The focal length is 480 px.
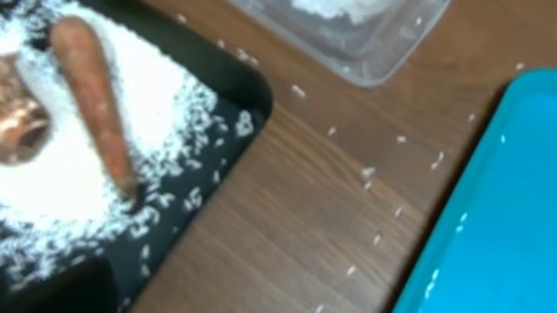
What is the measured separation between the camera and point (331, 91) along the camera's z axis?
342mm

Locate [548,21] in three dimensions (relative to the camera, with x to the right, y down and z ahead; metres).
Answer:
(0.242, -0.121, 0.390)

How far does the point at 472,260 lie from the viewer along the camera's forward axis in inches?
12.10

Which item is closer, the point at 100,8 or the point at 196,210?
the point at 196,210

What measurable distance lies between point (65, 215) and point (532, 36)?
377mm

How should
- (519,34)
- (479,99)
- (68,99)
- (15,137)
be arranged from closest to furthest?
(15,137)
(68,99)
(479,99)
(519,34)

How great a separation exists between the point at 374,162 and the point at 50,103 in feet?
0.684

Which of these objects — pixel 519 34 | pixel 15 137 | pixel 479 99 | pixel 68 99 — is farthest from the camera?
pixel 519 34

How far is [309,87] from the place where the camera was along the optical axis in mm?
341

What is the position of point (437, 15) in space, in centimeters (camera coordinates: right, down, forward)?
(13.1, -11.6, 37.3)

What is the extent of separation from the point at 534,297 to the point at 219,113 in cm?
24.1

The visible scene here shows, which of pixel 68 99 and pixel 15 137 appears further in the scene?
pixel 68 99

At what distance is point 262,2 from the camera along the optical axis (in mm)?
349

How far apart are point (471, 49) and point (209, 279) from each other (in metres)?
0.264

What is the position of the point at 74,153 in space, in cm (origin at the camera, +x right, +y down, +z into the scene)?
(-12.0, -0.3, 30.4)

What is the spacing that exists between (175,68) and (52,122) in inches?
3.15

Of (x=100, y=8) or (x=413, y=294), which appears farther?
(x=100, y=8)

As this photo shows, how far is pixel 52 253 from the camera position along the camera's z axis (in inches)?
11.26

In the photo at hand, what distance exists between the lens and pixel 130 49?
0.330 m

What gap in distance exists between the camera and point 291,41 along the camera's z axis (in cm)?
34.9

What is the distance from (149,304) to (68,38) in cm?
16.3

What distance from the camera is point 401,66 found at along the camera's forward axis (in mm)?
356

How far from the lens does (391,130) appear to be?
1.103 ft
